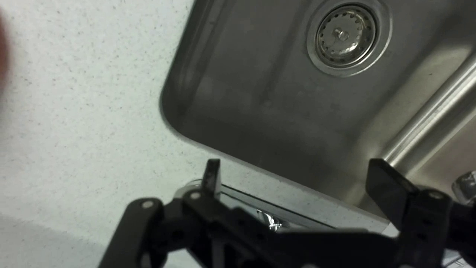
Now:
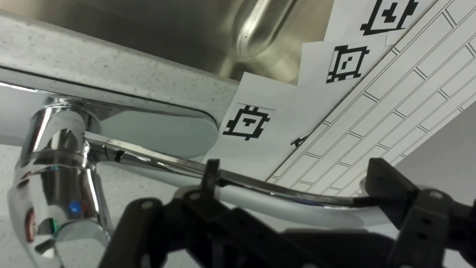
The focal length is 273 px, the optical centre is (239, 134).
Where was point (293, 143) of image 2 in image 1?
out of view
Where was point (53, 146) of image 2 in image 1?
hidden
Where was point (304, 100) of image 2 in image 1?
hidden
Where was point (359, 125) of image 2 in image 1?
out of view
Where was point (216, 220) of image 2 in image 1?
on the gripper
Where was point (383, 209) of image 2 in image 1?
on the gripper
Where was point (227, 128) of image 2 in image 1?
hidden
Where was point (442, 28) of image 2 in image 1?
out of view
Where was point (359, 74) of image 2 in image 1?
out of view
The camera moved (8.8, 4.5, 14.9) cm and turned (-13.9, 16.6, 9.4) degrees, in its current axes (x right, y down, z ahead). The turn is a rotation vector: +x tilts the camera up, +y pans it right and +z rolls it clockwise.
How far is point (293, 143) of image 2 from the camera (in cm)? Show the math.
Match in image 1: out of view, so can't triangulate
Depth by eye ≈ 33.2 cm
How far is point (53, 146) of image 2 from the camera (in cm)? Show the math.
Match in image 1: hidden, so can't triangulate
Depth by eye ≈ 17.1 cm
